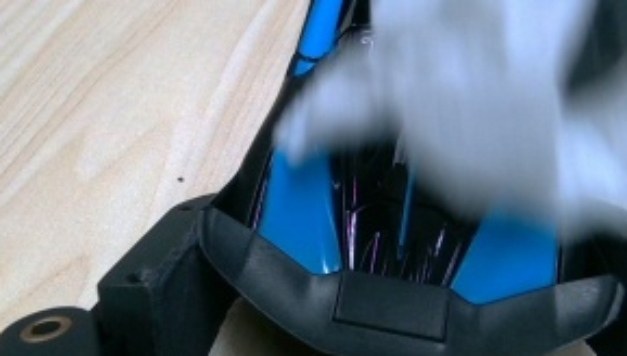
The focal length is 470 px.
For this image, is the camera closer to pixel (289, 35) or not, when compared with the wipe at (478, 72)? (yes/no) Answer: no
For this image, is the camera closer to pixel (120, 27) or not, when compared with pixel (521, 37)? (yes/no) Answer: no
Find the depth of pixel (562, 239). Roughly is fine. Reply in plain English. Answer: The picture puts pixel (562, 239) at a depth of 69 millimeters.
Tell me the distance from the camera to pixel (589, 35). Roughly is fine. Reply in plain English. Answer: The distance between the lens and pixel (589, 35) is 68 millimeters.
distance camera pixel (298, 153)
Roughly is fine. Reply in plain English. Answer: Pixel (298, 153) lies at roughly 78 millimeters from the camera.
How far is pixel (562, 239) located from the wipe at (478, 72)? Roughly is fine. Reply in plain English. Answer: Pixel (562, 239) and the wipe at (478, 72) sit about 30 millimeters from each other.
